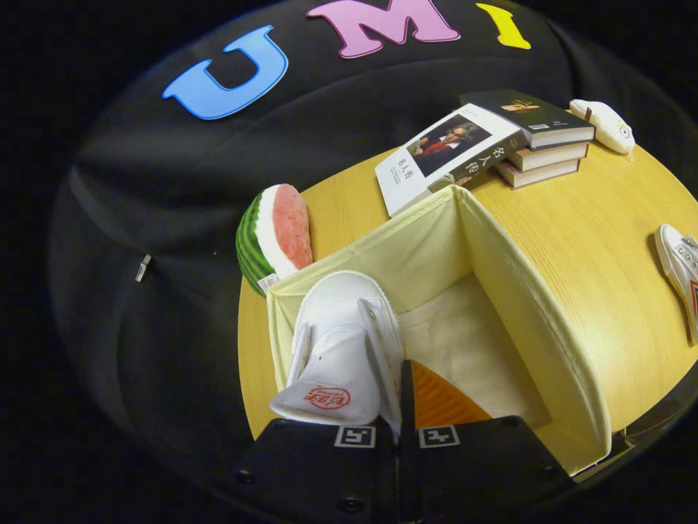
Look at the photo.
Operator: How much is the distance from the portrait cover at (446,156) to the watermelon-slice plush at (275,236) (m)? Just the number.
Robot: 0.316
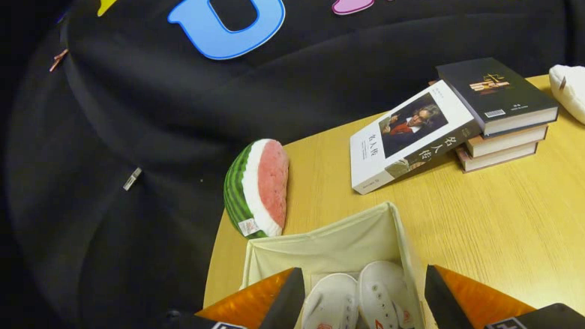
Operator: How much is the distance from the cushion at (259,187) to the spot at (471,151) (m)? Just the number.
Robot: 0.418
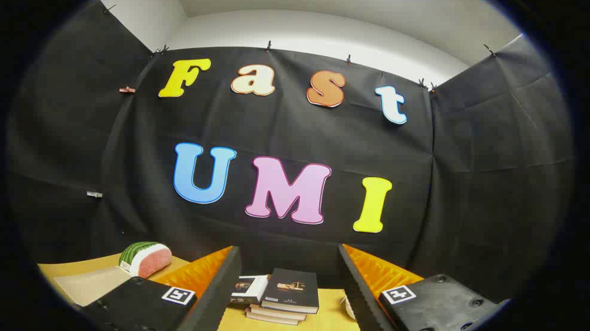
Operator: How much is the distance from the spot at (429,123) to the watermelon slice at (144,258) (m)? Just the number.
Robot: 1.647
